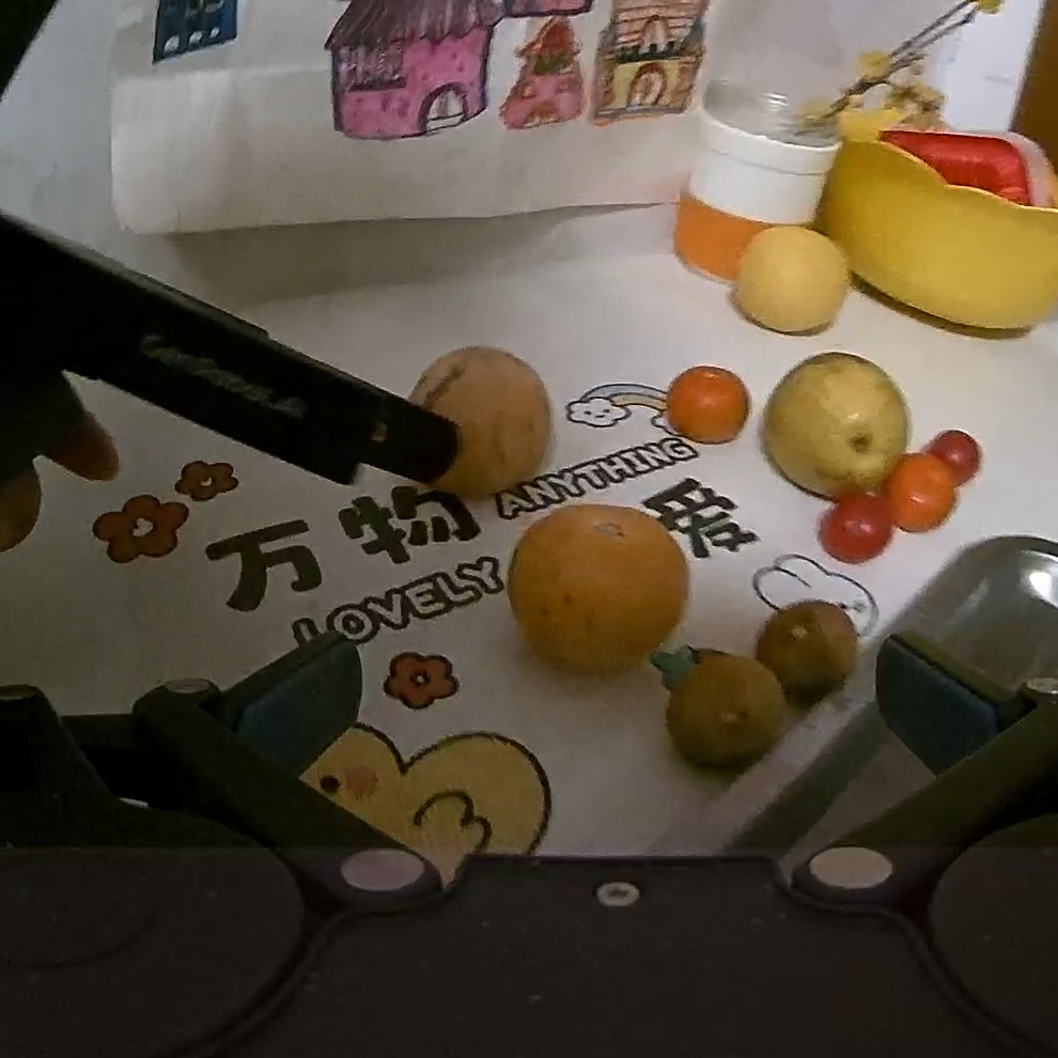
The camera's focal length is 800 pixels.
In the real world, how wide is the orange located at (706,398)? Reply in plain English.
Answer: Approximately 32 millimetres.
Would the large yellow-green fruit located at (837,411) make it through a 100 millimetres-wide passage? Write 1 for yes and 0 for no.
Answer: 1
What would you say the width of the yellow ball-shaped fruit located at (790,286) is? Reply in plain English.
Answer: Around 57 millimetres, I'd say.
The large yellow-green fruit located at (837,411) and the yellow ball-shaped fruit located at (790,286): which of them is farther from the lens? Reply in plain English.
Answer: My answer is the yellow ball-shaped fruit.
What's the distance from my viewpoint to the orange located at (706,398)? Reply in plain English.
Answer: Estimated at 306 millimetres.
